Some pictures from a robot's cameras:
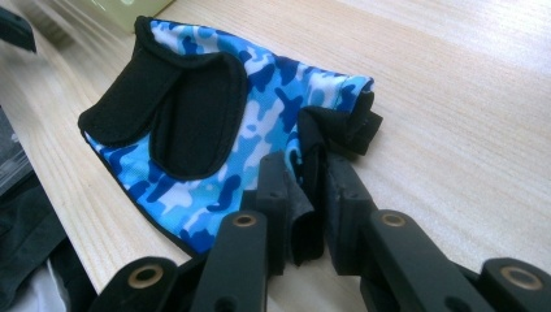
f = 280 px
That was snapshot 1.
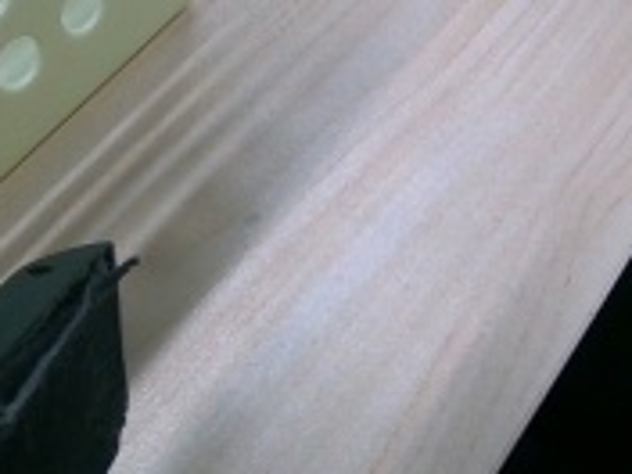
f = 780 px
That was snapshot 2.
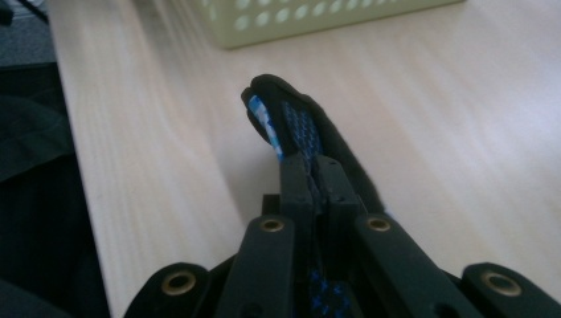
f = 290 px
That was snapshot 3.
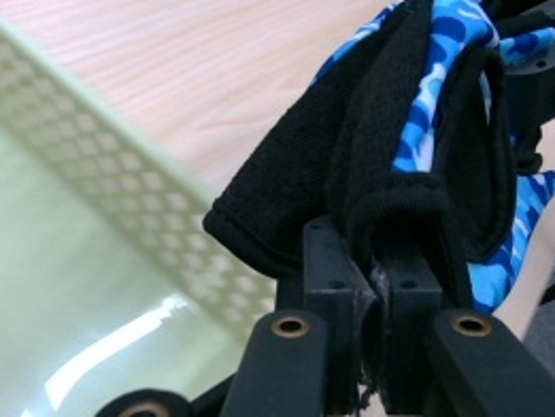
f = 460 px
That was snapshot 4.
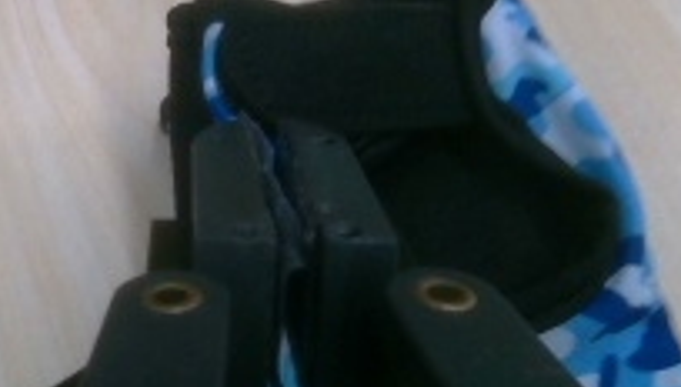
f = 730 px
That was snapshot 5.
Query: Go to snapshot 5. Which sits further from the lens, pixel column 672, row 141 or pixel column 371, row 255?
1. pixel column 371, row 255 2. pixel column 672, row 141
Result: 2. pixel column 672, row 141
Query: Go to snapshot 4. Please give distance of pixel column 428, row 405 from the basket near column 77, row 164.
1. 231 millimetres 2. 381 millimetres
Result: 1. 231 millimetres
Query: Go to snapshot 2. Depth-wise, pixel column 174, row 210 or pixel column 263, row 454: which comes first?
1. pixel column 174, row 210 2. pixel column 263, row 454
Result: 2. pixel column 263, row 454
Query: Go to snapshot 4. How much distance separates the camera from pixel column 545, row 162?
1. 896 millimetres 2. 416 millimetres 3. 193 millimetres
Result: 2. 416 millimetres
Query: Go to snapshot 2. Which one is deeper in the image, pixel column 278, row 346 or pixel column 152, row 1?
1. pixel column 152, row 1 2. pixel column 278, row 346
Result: 1. pixel column 152, row 1
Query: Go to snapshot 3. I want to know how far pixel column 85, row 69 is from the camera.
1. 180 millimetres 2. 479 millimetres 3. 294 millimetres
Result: 1. 180 millimetres
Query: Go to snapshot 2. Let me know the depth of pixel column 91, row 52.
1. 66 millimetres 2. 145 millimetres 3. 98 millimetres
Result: 2. 145 millimetres
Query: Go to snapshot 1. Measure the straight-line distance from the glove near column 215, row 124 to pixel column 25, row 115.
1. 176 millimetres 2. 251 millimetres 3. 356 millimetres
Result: 1. 176 millimetres
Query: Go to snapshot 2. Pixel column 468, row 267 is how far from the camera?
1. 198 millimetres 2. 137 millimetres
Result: 2. 137 millimetres
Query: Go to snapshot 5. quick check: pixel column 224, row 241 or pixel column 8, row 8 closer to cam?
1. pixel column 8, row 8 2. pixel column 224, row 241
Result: 2. pixel column 224, row 241
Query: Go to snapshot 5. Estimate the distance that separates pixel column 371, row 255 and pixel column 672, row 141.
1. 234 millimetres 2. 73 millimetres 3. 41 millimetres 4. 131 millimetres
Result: 4. 131 millimetres
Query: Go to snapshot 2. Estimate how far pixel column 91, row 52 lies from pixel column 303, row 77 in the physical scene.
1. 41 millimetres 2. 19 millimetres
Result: 1. 41 millimetres
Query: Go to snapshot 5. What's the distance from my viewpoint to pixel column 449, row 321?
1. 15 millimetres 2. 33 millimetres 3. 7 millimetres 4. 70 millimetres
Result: 4. 70 millimetres
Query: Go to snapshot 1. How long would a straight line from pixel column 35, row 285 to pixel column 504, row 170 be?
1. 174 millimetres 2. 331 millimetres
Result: 2. 331 millimetres
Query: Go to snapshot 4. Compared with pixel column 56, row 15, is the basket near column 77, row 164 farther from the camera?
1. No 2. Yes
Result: 1. No
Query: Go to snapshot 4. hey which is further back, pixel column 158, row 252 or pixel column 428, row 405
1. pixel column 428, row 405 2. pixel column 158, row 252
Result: 2. pixel column 158, row 252
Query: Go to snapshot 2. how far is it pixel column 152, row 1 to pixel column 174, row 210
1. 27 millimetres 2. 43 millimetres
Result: 2. 43 millimetres
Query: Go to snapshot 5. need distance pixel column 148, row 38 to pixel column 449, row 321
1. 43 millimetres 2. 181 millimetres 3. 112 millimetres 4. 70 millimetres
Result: 3. 112 millimetres
